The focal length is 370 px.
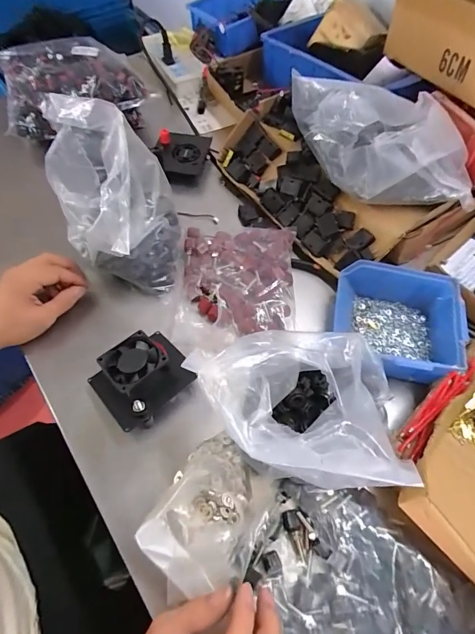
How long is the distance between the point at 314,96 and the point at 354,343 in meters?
0.34

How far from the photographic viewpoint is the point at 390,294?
0.48 m

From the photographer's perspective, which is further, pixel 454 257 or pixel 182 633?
pixel 454 257

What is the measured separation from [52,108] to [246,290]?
0.948 ft

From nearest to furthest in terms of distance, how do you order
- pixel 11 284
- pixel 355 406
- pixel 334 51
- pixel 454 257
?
pixel 355 406
pixel 11 284
pixel 454 257
pixel 334 51

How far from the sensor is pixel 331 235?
1.675 feet

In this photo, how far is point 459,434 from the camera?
15.61 inches

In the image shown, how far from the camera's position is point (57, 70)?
0.60 m

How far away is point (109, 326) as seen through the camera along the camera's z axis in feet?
1.65

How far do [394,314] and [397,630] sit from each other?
0.33 metres

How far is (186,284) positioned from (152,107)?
1.345 ft

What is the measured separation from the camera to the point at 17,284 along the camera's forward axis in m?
0.42

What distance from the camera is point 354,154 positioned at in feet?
1.57

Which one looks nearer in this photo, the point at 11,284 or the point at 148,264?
the point at 11,284

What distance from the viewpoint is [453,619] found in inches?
12.48

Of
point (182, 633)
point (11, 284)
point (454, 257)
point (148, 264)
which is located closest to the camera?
point (182, 633)

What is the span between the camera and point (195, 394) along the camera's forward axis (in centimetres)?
44.2

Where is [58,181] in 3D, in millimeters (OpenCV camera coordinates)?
(-199, -151, 407)

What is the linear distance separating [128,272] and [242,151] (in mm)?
282

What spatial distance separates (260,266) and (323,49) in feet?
1.62

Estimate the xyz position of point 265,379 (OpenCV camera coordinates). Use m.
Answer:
(0.028, 0.062, 0.368)

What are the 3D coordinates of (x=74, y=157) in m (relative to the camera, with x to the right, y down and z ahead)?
(-0.180, -0.176, 0.404)

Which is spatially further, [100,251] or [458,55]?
[458,55]
